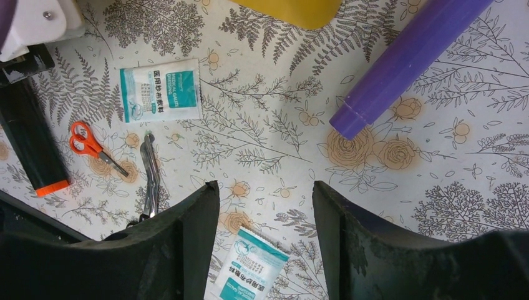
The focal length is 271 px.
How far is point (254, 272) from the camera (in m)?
0.294
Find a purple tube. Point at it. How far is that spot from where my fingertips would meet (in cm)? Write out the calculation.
Where the fingertips would meet: pixel (265, 186), depth ≈ 14.9 cm
Purple tube: pixel (406, 62), depth ≈ 19.4 cm
Ahead = object depth - fingertip depth = 19.4 - 14.9 = 4.5 cm
Right of the fingertips ≈ 10.2 cm
Down from the fingertips ≈ -8.4 cm
Straight-line distance = √(ahead² + right² + down²) = √(4.5² + 10.2² + (-8.4)²) = 14.0 cm
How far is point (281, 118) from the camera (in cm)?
25.6
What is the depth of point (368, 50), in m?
0.226
